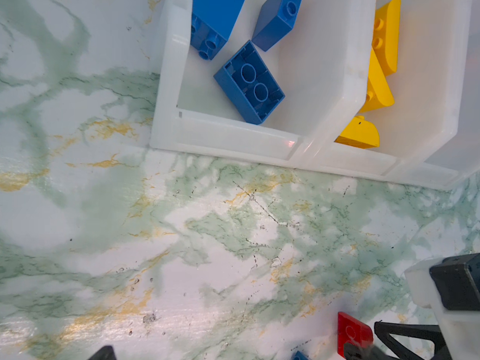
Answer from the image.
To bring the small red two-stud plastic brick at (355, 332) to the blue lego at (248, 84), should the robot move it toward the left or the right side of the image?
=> Left.
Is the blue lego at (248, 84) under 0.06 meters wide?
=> Yep.
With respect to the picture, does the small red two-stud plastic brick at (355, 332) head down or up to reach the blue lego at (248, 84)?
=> Up.
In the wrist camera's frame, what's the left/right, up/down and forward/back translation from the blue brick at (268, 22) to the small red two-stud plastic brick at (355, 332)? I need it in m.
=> Right by 0.103 meters, then down by 0.254 meters, then forward by 0.083 meters.
